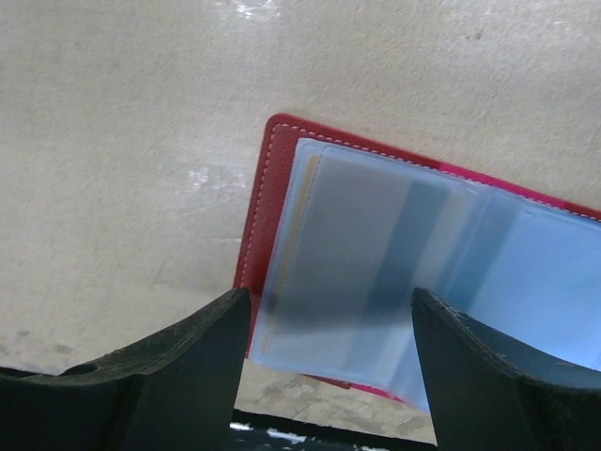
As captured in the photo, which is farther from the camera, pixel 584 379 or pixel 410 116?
pixel 410 116

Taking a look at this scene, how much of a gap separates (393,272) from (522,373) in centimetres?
8.0

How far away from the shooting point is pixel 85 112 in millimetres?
150

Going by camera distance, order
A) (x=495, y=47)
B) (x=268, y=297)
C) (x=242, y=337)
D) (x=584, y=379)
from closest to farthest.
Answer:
(x=584, y=379), (x=495, y=47), (x=242, y=337), (x=268, y=297)

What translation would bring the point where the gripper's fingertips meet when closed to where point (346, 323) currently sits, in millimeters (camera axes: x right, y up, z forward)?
(7, -11, 13)

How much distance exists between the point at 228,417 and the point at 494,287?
9.9 centimetres

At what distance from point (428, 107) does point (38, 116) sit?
5.42 inches

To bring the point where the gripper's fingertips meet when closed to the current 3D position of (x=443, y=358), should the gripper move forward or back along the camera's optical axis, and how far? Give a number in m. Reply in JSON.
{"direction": "back", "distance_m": 0.044}

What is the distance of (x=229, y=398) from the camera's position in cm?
12.2

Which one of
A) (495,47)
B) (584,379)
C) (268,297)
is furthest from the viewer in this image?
(268,297)

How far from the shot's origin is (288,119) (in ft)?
0.449

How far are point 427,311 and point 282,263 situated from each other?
0.057 metres

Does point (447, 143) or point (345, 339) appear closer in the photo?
point (447, 143)

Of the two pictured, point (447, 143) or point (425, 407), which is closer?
point (447, 143)

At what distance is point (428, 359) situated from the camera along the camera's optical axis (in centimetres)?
12.1

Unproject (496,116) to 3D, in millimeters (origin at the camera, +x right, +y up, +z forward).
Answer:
(62, 34, 124)

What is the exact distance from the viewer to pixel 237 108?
0.457 feet

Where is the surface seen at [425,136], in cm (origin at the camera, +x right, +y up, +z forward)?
(4.1, 2.9, 13.0)

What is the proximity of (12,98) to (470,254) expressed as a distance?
17.2 cm

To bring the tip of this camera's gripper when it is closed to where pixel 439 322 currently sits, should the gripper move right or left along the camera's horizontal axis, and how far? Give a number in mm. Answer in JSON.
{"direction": "right", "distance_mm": 27}

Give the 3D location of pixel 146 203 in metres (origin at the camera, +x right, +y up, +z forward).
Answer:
(-0.058, 0.008, 0.160)

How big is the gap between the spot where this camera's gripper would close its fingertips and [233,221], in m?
0.047

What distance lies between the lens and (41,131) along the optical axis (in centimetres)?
15.6

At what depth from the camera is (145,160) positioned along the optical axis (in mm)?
153

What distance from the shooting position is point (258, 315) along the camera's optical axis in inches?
6.52

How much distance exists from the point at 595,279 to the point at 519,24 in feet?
0.292

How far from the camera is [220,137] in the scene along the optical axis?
0.144m
